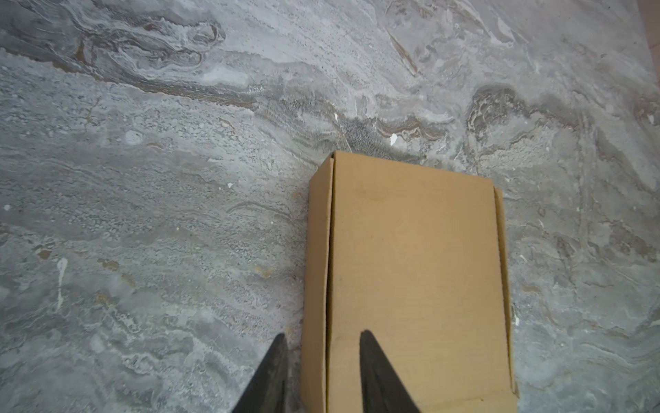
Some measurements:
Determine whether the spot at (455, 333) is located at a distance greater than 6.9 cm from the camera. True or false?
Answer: True.
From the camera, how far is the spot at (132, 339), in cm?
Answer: 14.8 cm.
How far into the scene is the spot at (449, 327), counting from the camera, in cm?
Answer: 16.1 cm.
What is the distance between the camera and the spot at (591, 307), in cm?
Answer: 29.0 cm.
